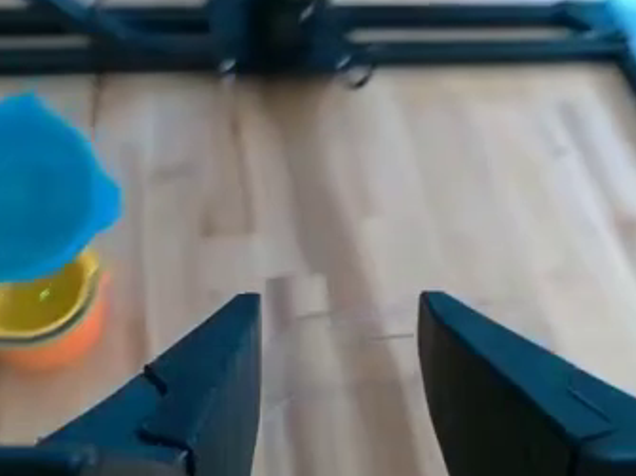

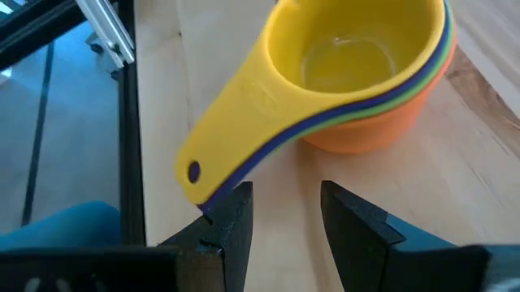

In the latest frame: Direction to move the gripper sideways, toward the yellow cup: right.
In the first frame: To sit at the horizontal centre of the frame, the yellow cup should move right.
